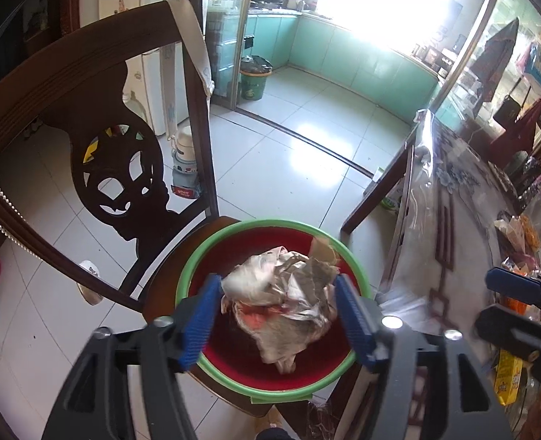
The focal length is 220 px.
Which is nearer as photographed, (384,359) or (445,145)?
(384,359)

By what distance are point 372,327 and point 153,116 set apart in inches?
59.11

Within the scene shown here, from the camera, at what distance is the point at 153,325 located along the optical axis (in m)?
0.069

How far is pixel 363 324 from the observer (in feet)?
0.239

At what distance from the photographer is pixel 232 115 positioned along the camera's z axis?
59.55 inches

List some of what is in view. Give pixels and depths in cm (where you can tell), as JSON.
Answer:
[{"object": "dark carved wooden chair", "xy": [114, 182]}, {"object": "green bin", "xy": [254, 79], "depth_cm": 150.2}]

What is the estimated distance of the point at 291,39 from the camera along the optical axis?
1.931 m

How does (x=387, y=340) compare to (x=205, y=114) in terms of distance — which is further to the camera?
(x=205, y=114)

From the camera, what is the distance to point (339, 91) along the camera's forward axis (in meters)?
2.094

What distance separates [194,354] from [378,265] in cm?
115.0

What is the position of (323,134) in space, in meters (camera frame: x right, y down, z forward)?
(0.389, -0.638, 1.553)

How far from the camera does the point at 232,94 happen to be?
146.7cm

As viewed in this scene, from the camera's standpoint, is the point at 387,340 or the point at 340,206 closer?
the point at 387,340

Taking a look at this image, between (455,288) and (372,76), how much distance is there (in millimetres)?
2536

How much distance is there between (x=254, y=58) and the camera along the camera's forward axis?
1.479 m

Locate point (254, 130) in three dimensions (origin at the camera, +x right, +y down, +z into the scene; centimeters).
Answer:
(-11.3, -61.5, 144.9)

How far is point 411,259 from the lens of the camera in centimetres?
24.4

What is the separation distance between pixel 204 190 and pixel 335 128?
1467mm
